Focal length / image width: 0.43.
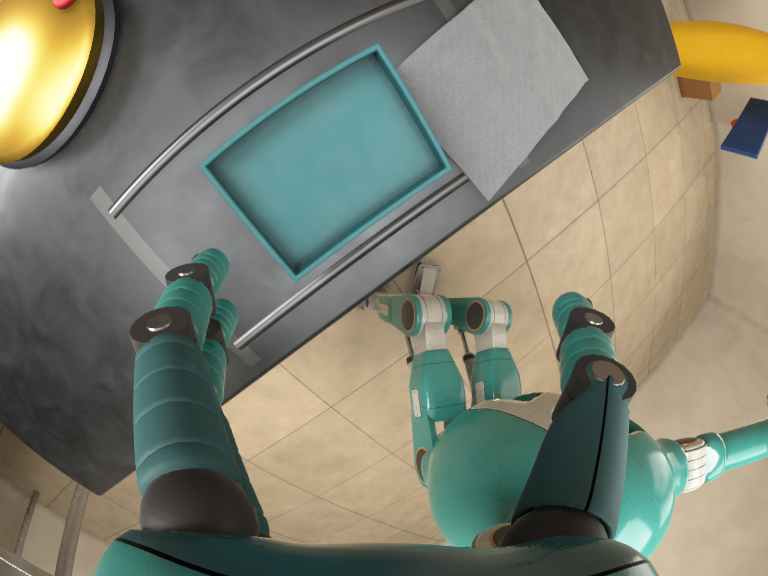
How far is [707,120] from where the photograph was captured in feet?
4.990

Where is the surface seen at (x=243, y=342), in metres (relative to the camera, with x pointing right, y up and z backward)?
(-0.140, -0.054, -0.309)

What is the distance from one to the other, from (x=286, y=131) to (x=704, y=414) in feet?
12.593

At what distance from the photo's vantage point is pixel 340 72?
21.4 centimetres

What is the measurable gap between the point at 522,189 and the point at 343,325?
910 millimetres

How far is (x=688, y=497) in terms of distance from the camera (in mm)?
1583

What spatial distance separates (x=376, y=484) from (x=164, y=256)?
197.7 cm

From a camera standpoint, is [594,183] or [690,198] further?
[690,198]

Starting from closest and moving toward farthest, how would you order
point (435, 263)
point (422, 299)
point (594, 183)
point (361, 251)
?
point (361, 251)
point (422, 299)
point (435, 263)
point (594, 183)

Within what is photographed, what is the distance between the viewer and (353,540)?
6.891 feet

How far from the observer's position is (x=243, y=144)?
216mm

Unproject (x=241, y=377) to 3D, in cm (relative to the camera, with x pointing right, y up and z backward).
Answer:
(-15.4, -9.7, -32.7)

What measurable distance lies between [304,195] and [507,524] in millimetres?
421

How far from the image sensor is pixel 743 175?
5.027ft

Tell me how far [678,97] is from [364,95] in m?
2.536

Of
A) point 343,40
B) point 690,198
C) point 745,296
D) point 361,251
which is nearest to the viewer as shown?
point 343,40

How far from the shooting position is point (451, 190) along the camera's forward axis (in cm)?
31.2

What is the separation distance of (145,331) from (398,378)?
145.1 centimetres

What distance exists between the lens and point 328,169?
0.800 feet

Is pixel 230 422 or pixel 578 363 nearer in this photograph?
pixel 578 363

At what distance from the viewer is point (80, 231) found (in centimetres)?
21.3

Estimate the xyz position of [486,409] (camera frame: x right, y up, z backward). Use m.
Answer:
(0.191, -0.227, -0.573)

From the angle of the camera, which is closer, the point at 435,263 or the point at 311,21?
the point at 311,21
